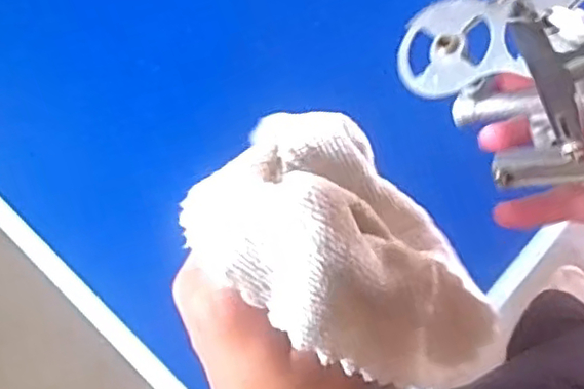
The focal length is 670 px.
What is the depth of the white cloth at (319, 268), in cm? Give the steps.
Edges: (239, 154), (465, 379)
Actual size ~ 13.3 cm
Size in pixels = sqrt((465 - 239)**2 + (379 - 154)**2) = 319 px
Distance from the camera = focal length * actual size / size in pixels = 670 * 13.3 / 319 = 27.9 cm
